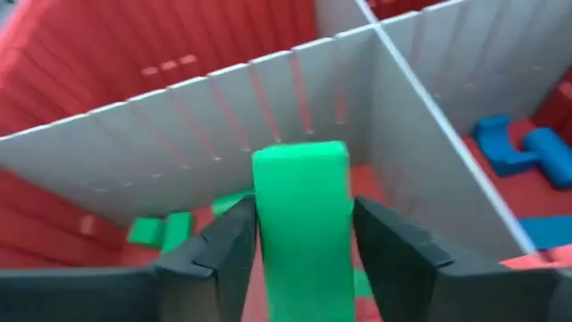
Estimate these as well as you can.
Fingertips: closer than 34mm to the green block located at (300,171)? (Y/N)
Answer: Y
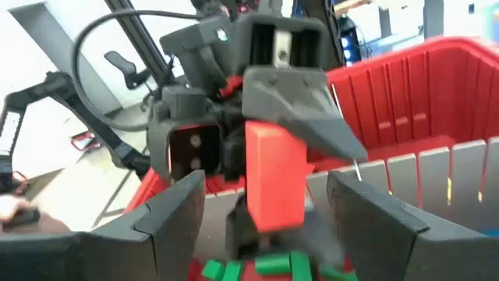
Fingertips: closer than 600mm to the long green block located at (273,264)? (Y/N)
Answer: Y
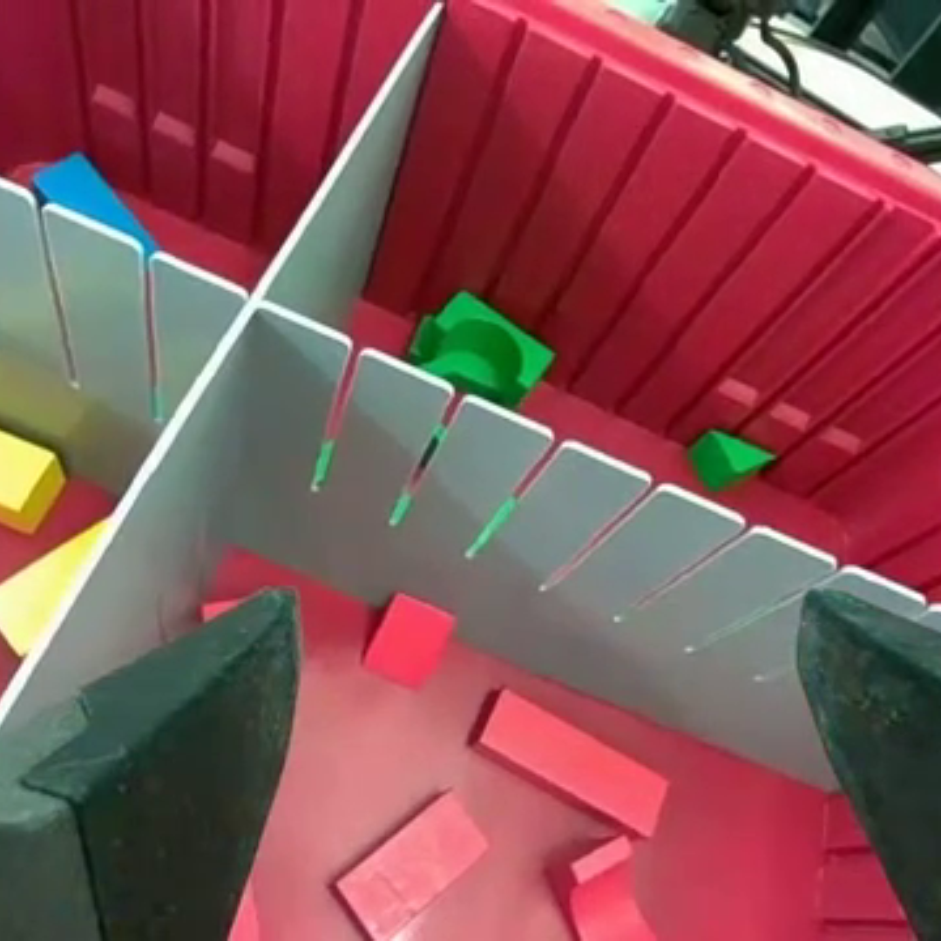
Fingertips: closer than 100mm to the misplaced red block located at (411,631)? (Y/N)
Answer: N
